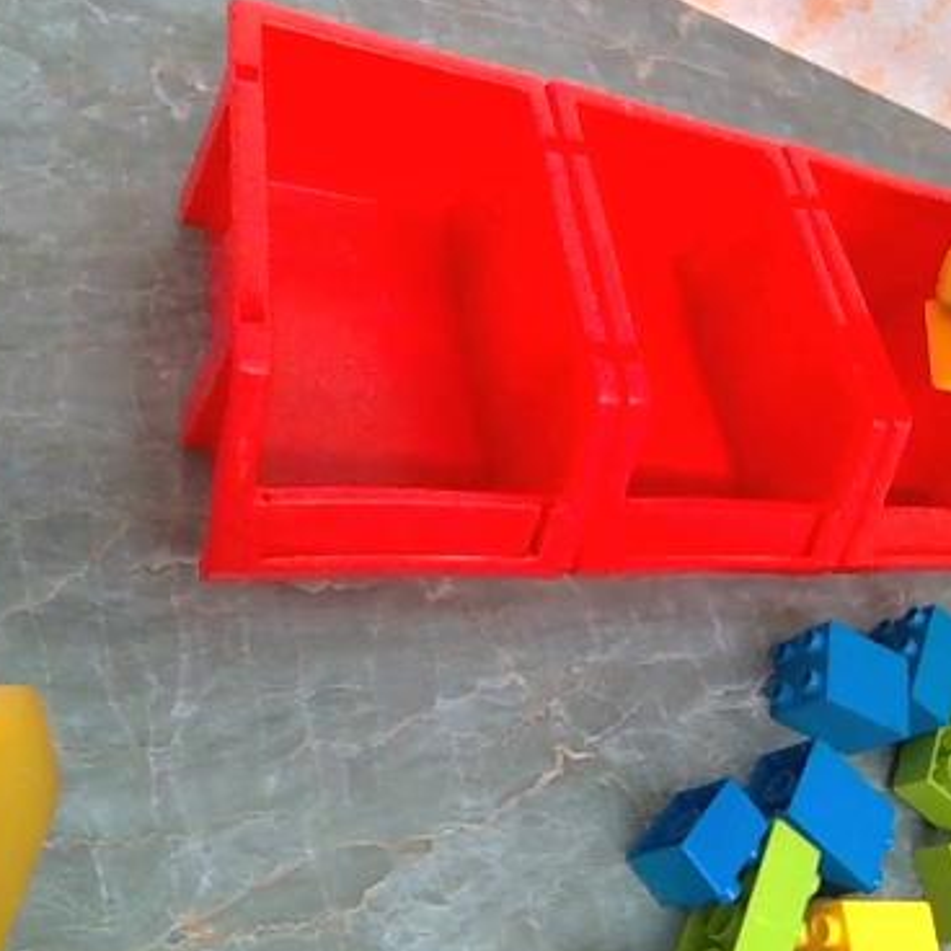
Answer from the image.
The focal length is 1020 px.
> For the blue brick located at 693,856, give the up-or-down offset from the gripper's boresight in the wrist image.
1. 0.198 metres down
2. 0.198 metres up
1
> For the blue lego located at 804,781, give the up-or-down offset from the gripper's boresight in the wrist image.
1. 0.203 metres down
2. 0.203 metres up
1
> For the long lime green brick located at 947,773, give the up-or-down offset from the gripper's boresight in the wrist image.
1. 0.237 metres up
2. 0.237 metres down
2
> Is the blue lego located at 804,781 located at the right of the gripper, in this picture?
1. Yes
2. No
1
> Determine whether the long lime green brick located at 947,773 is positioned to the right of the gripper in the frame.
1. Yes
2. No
1
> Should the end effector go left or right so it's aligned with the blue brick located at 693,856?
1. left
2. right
2
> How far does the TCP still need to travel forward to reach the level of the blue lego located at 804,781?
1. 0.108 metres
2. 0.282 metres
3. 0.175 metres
3
